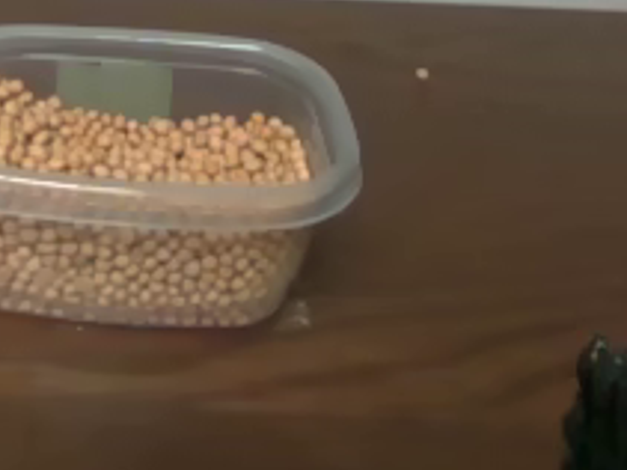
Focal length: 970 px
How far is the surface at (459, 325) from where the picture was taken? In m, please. Around 0.39 meters.
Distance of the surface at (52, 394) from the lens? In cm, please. Somewhere near 32 centimeters.
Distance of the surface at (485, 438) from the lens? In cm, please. Looks like 35 centimeters.
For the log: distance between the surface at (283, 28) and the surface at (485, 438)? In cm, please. I'd say 31 centimeters.
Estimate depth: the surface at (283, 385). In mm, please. Roughly 348 millimeters from the viewpoint.
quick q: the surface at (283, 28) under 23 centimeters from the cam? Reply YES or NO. NO
